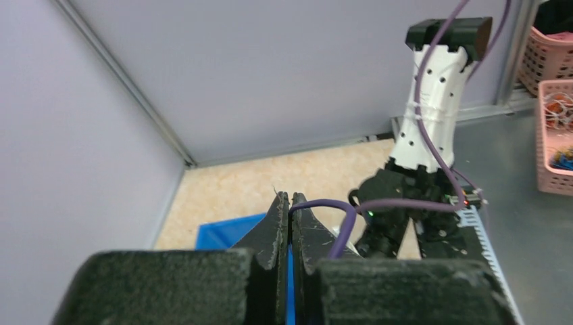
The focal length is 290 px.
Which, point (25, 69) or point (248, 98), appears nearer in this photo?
point (25, 69)

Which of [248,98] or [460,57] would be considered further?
[248,98]

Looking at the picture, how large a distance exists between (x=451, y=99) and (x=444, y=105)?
42mm

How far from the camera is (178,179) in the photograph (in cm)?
102.7

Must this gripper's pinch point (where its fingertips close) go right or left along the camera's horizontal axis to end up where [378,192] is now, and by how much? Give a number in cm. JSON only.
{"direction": "right", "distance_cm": 11.1}

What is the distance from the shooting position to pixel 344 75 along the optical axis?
0.796 metres

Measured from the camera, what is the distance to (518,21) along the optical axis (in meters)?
0.652

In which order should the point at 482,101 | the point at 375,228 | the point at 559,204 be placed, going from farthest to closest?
the point at 482,101 > the point at 559,204 > the point at 375,228

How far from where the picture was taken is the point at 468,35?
1.233 ft

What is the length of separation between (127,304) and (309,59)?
0.796 meters

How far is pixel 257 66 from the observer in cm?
79.7

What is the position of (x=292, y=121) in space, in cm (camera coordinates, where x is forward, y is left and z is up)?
(92.7, -0.3, 13.0)

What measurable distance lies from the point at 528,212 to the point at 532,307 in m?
0.193

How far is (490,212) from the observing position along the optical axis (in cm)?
62.2

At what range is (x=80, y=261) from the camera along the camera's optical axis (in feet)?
2.161

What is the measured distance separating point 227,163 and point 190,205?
0.182 m

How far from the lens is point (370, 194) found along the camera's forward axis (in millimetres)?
371

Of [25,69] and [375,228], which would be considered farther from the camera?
[25,69]

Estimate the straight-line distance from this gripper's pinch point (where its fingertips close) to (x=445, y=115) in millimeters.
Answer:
364

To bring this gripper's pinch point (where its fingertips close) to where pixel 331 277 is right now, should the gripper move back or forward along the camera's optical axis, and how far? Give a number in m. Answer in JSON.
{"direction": "back", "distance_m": 0.115}

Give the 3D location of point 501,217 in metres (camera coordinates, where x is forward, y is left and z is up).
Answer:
(0.610, -0.443, -0.116)

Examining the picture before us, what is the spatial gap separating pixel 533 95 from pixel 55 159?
3.983 ft

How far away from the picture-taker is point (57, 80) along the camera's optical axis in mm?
670

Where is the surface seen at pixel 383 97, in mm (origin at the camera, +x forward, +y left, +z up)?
(834, -264, 187)

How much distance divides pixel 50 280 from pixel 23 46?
495 mm

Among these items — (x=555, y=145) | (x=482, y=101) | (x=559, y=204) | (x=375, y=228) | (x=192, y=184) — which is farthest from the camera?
(x=192, y=184)

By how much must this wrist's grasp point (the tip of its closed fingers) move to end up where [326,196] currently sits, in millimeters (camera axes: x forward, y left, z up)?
(631, -93, -72)
